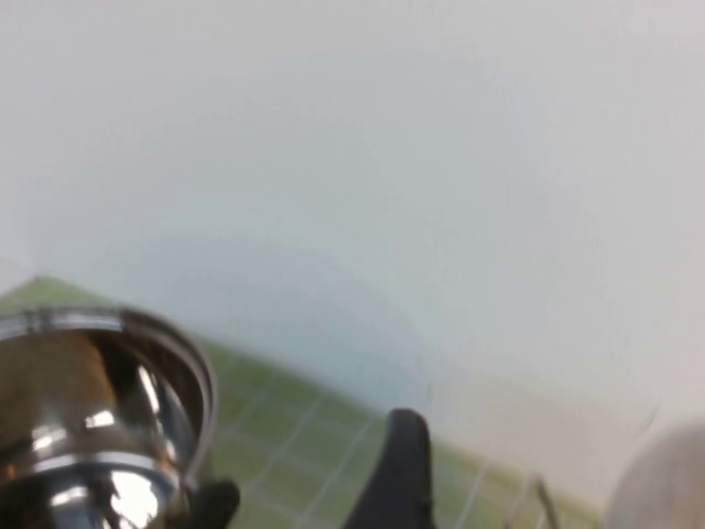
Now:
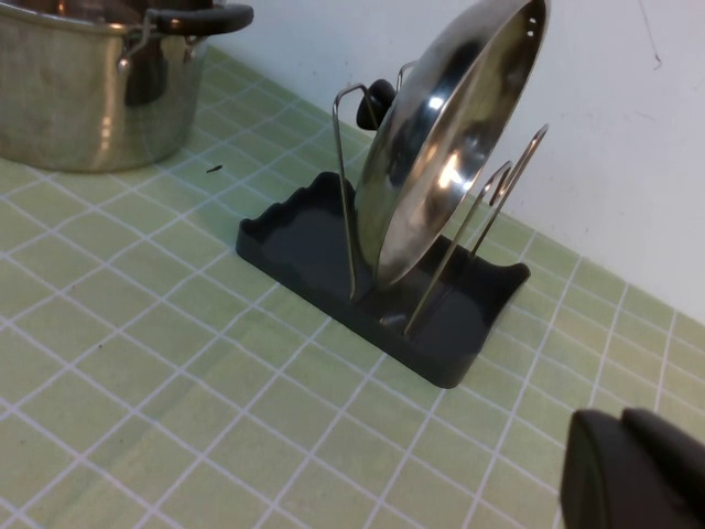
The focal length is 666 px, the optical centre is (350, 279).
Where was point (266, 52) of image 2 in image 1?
[313, 366]
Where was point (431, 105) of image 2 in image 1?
out of view
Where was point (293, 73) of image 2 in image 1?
[353, 385]
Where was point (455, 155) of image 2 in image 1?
out of view
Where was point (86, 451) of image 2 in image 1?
out of view
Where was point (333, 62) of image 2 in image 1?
[398, 369]
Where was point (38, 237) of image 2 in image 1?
out of view
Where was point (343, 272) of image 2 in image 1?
out of view
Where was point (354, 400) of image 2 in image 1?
out of view
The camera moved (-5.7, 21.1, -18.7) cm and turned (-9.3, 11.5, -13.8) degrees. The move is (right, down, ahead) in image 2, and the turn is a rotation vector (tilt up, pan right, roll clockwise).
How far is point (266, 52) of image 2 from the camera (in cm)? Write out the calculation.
Match in image 1: (313, 366)
Lens distortion: small
Corrected for the turn = (313, 366) rotated by (9.3, -11.5, 13.8) degrees = (170, 231)
Parallax in y = 231 - 52 = 179 px
Pixels from centre = 231 - 279 = -48 px
Depth = (focal length · move down - pixels from centre · move ahead) / parallax = (666 · 21.1 - (-48) · (-18.7)) / 179 = (14052.6 - 897.6) / 179 = 13155 / 179 = 73.5 cm
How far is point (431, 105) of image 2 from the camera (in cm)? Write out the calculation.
Match in image 1: out of view, so can't triangulate
Estimated depth ≈ 35.6 cm
